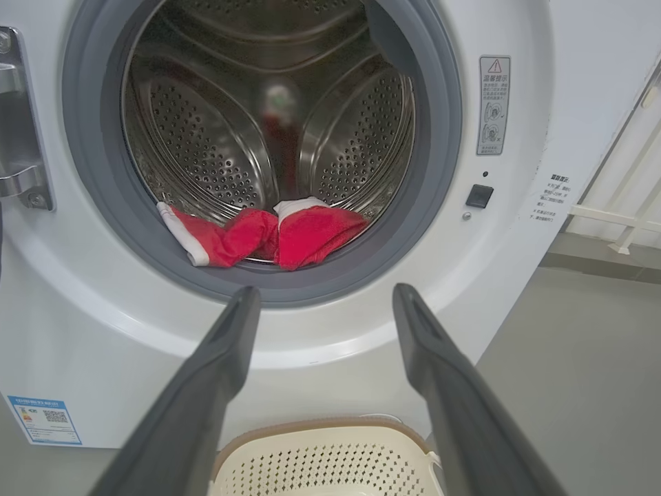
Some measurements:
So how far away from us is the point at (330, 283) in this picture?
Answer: 14.9 inches
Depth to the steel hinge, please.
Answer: 9.6 inches
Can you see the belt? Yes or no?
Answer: No
